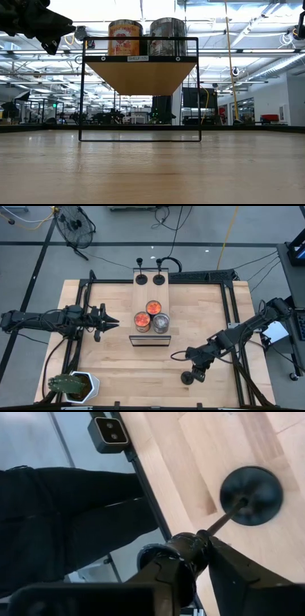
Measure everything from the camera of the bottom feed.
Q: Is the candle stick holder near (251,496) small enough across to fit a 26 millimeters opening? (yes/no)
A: No.
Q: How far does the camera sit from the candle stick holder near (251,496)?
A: About 205 millimeters.
